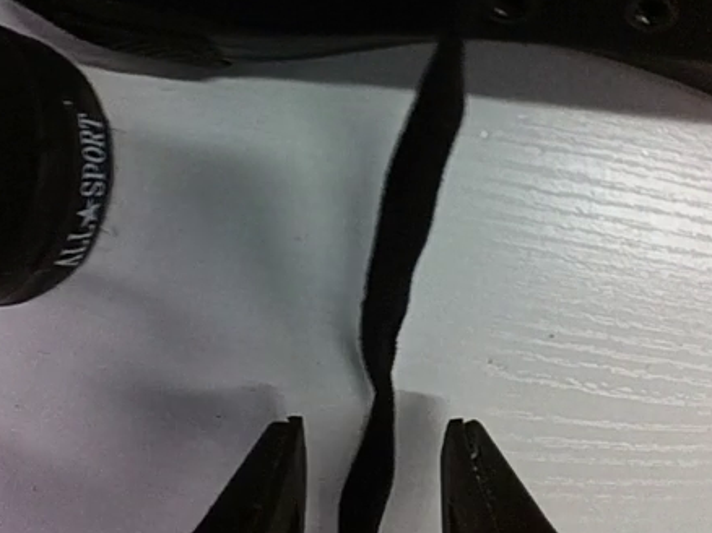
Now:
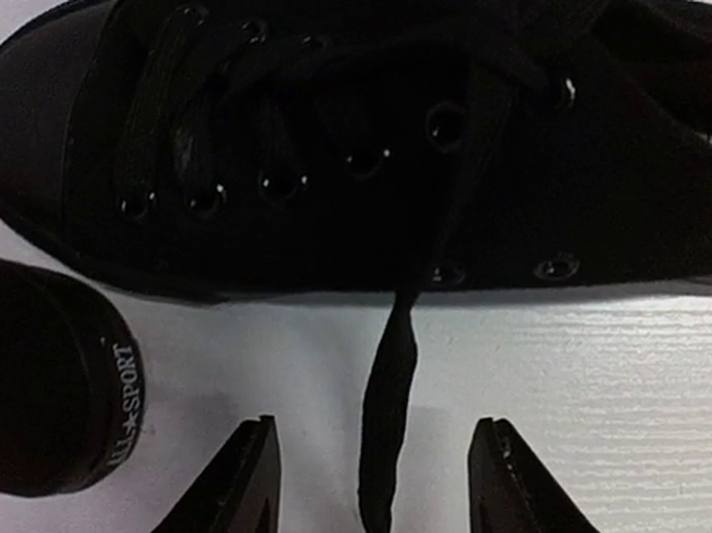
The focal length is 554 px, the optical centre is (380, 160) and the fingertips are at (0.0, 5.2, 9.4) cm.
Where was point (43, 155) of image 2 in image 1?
out of view
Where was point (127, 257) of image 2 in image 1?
out of view
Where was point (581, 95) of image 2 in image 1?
out of view
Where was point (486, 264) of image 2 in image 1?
out of view
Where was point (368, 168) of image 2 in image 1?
out of view
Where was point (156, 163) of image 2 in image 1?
out of view
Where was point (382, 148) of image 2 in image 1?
out of view
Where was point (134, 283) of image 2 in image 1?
[116, 35]
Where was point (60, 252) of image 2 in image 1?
out of view
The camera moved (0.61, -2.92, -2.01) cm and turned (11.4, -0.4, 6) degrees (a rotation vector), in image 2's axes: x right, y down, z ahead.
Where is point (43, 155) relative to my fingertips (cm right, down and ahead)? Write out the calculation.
Match in image 1: out of view, so can't triangulate
Depth ≈ 11.0 cm
Right of the camera ≈ -7.7 cm
Down from the camera ≈ -0.1 cm
Offset = (right, down, depth) - fingertips = (-7.7, -0.1, 11.0) - (0.0, 5.2, 9.4) = (-7.7, -5.3, 1.6) cm
If I closed now, would that point be between the fingertips? no
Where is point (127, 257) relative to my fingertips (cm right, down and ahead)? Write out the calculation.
Match in image 1: out of view, so can't triangulate
Depth ≈ 11.0 cm
Right of the camera ≈ -5.5 cm
Down from the camera ≈ 2.1 cm
Offset = (right, down, depth) - fingertips = (-5.5, 2.1, 11.0) - (0.0, 5.2, 9.4) = (-5.5, -3.1, 1.6) cm
If I closed now, would that point be between the fingertips? no
